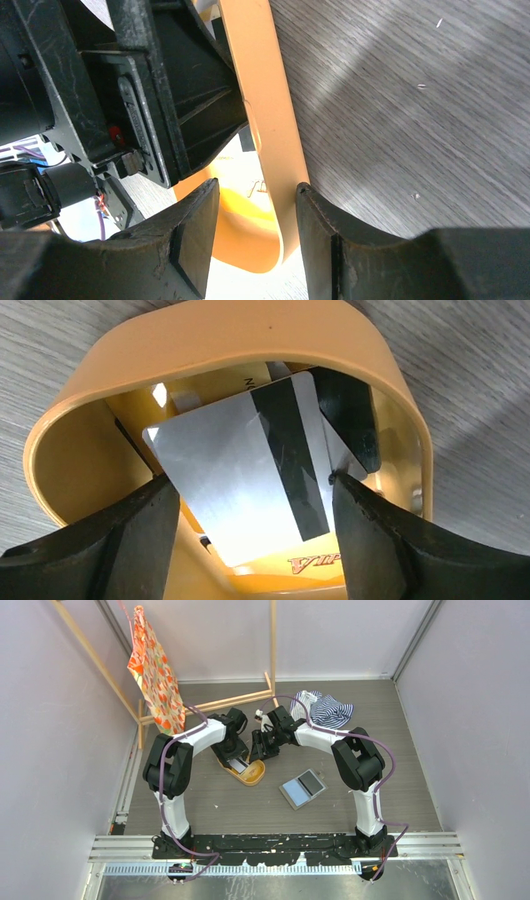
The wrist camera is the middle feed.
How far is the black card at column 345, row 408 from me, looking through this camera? Approximately 119 mm
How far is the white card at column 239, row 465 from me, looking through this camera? Approximately 130 mm
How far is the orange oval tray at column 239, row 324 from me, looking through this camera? Approximately 82 mm
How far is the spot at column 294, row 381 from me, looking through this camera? Approximately 110 mm
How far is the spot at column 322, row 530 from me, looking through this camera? Approximately 156 mm
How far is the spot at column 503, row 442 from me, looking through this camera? Approximately 147 mm
